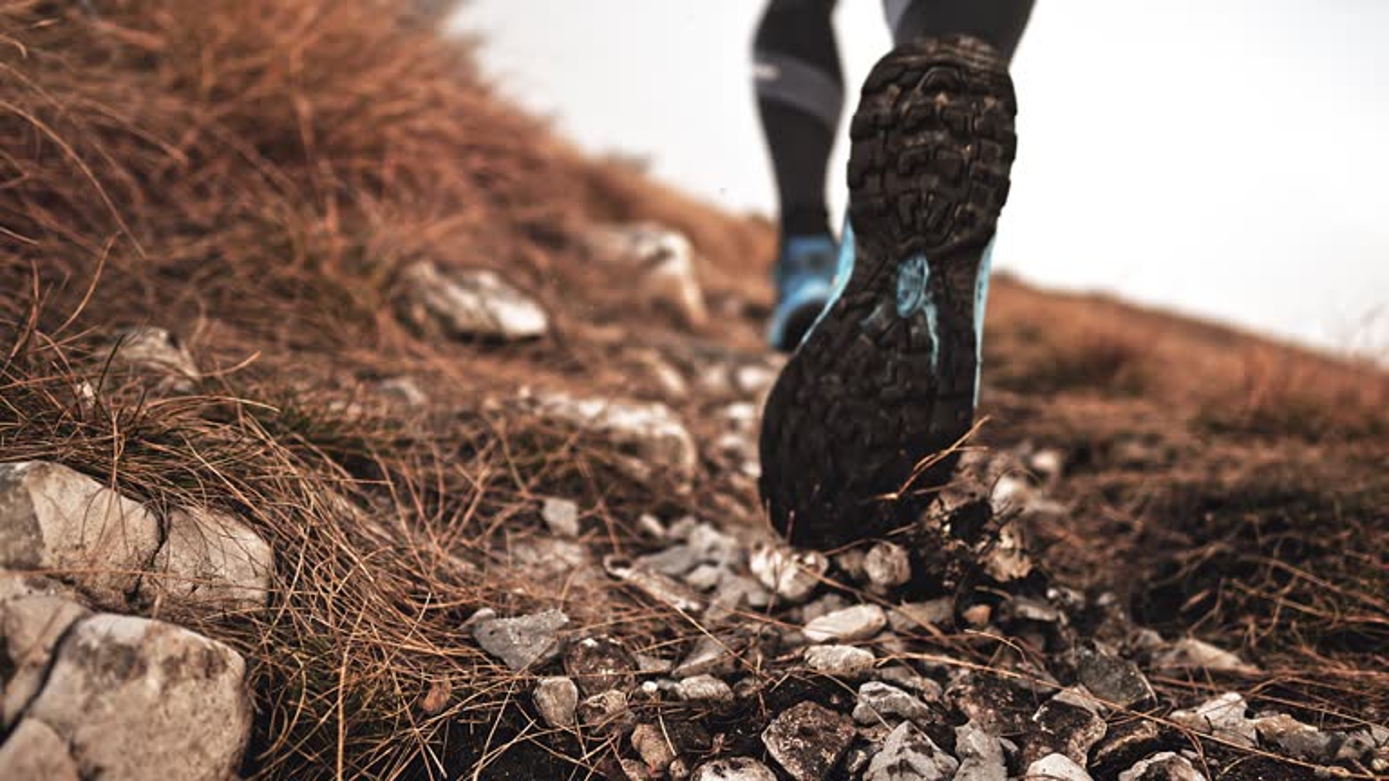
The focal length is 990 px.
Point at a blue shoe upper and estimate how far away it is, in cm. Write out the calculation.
Location: (803, 286)
Opposite edges: (780, 349), (822, 235)
Apparent size = √((822 − 780)² + (349 − 235)²) = 121 px
Physical size ≈ 13.1 cm
Depth = focal length × physical size ÷ apparent size = 990 × 13.1 ÷ 121 = 107.2 cm
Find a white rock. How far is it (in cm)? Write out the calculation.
Location: (630, 432)
Opposite edges: (530, 398), (697, 461)
Apparent size = √((697 − 530)² + (461 − 398)²) = 178 px
Physical size ≈ 15.2 cm
Depth = focal length × physical size ÷ apparent size = 990 × 15.2 ÷ 178 = 84.5 cm
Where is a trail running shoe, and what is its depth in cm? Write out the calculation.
Location: (897, 301)
Opposite edges: (832, 546), (966, 40)
Apparent size = √((966 − 832)² + (546 − 40)²) = 523 px
Physical size ≈ 33.5 cm
Depth = focal length × physical size ÷ apparent size = 990 × 33.5 ÷ 523 = 63.4 cm
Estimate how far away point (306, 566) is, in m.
0.56
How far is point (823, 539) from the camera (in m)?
0.67
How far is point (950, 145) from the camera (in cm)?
61.8
